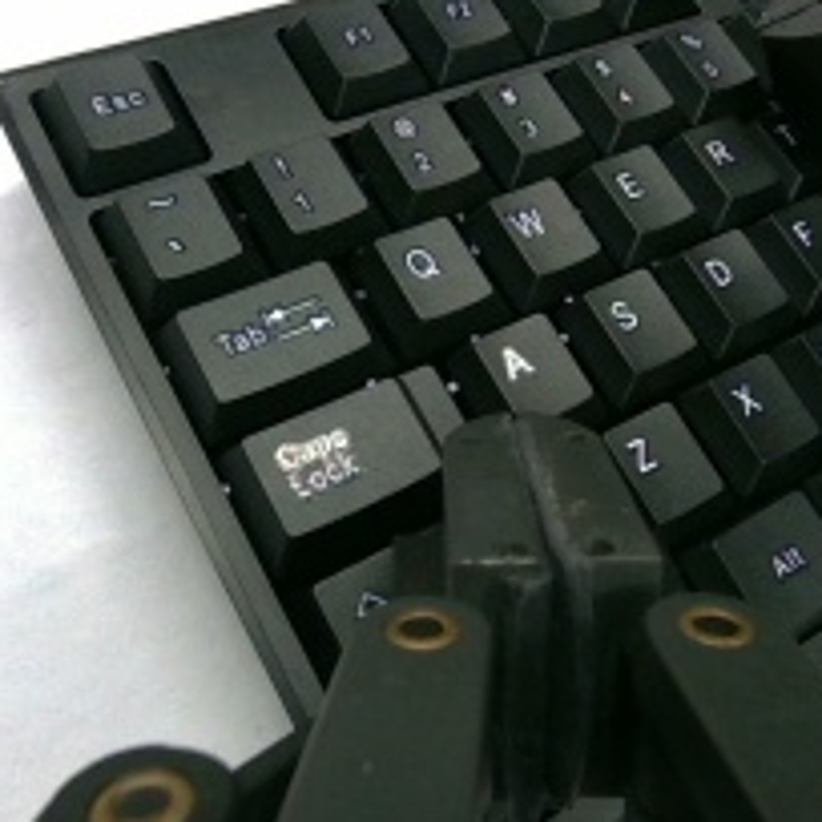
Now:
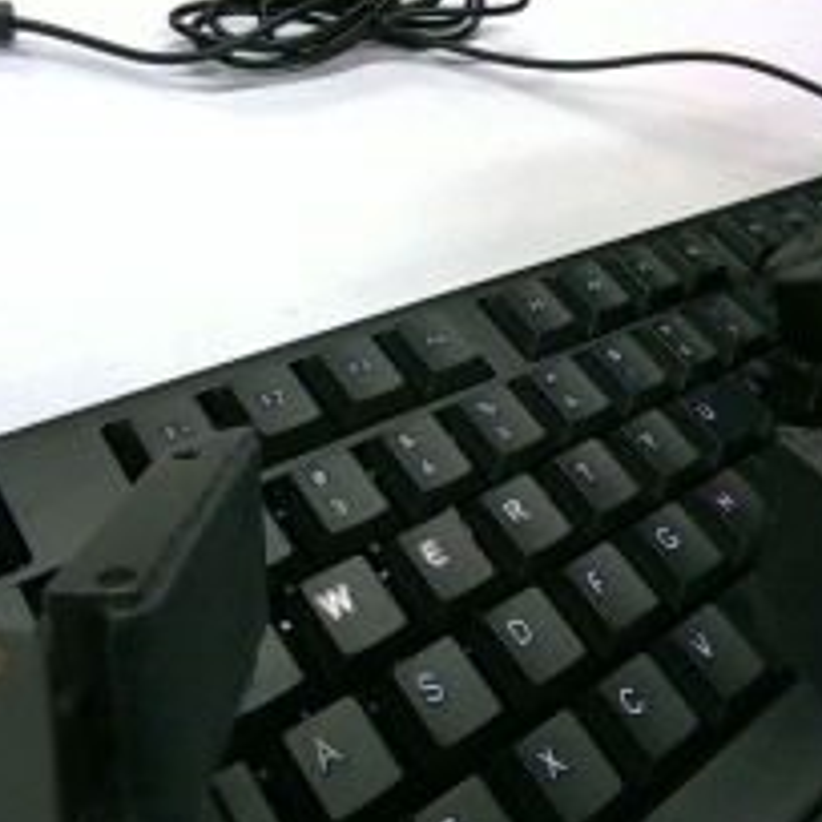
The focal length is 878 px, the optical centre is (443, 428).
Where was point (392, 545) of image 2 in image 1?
[585, 175]
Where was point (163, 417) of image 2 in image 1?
[341, 20]
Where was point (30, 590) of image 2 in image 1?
[217, 185]
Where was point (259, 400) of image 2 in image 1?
[444, 11]
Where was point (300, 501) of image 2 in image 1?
[487, 120]
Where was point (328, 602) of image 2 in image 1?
[518, 221]
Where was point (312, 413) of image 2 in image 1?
[500, 28]
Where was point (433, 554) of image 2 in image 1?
[629, 186]
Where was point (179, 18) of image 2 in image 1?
out of view
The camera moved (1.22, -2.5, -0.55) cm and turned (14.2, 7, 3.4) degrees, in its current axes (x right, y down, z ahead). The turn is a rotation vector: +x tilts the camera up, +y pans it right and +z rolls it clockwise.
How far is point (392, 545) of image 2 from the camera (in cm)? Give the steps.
Match in image 1: (585, 175)
Lens distortion: small
Without the rotation = (585, 175) rotated by (-14.2, -7, -3.4) degrees = (465, 397)
Parallax in y = 397 - 545 = -148 px
Pixels from centre = 397 - 428 = -31 px
Depth = (focal length * move down - pixels from centre * move ahead) / parallax = (878 * (-2.5) - (-31) * (-0.55)) / (-148) = (-2195 - 17.05) / (-148) = -2212.05 / (-148) = 14.9 cm
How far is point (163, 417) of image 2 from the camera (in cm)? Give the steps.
Match in image 1: (341, 20)
Lens distortion: small
Without the rotation = (341, 20) rotated by (-14.2, -7, -3.4) degrees = (225, 265)
Parallax in y = 265 - 417 = -152 px
Pixels from centre = 265 - 428 = -163 px
Depth = (focal length * move down - pixels from centre * move ahead) / parallax = (878 * (-2.5) - (-163) * (-0.55)) / (-152) = (-2195 - 89.65) / (-152) = -2284.65 / (-152) = 15.0 cm
